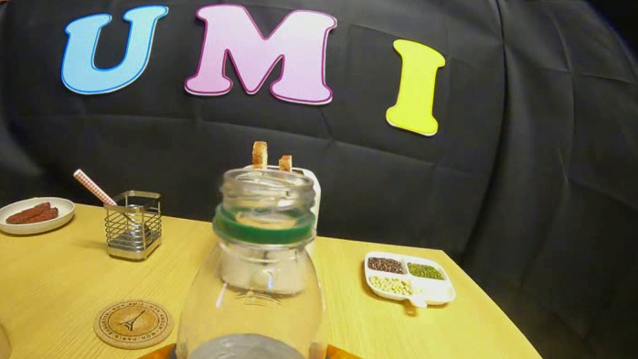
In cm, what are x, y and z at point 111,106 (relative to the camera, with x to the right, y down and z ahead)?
(-50.6, -24.1, 61.7)

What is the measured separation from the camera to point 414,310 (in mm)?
377

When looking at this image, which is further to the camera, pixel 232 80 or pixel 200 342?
pixel 232 80

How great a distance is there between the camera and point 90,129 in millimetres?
617

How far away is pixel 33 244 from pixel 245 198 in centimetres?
57.1

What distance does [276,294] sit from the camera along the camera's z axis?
0.088m

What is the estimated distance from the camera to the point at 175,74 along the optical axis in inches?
24.81

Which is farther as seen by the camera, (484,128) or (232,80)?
(484,128)

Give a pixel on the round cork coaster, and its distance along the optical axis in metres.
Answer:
(132, 323), 0.217 metres

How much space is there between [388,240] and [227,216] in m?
0.748

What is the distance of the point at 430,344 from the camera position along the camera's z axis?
0.299 meters

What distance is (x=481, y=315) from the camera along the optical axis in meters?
0.381

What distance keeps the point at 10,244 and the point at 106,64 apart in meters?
0.568

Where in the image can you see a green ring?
(265, 232)

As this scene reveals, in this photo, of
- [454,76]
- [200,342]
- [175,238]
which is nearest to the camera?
[200,342]

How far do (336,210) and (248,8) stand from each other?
632 mm

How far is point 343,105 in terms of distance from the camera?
705 millimetres

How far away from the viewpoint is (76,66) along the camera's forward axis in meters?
0.577

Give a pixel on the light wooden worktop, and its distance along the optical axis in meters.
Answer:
(52,298), 0.222 meters

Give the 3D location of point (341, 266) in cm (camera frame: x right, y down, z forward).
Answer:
(4.3, 16.7, 49.6)
